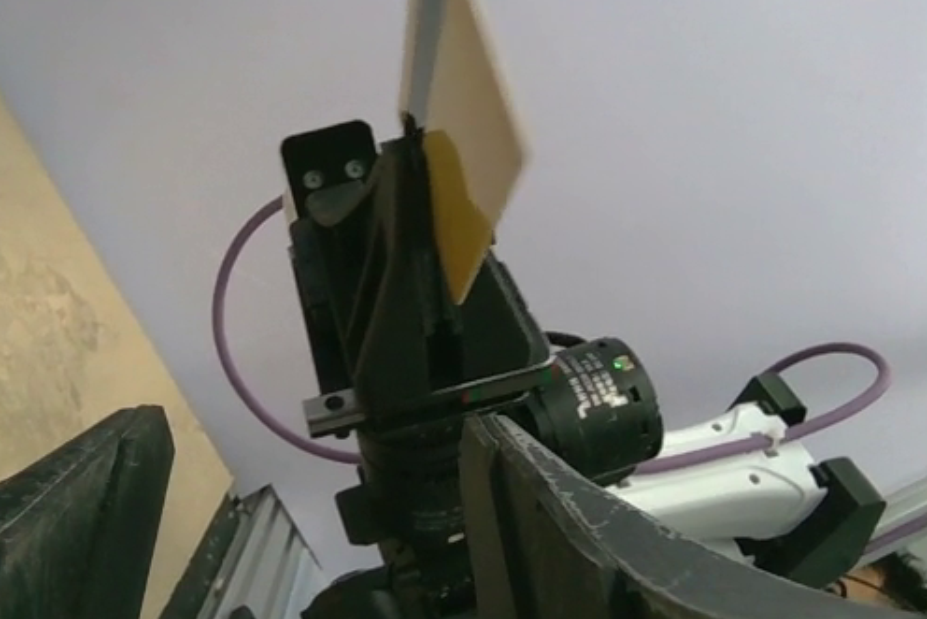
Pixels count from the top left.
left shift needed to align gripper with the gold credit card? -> nope
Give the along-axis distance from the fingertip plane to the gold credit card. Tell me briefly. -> Looking down the gripper's axis, the fingertips are behind the gold credit card by 4.6cm.
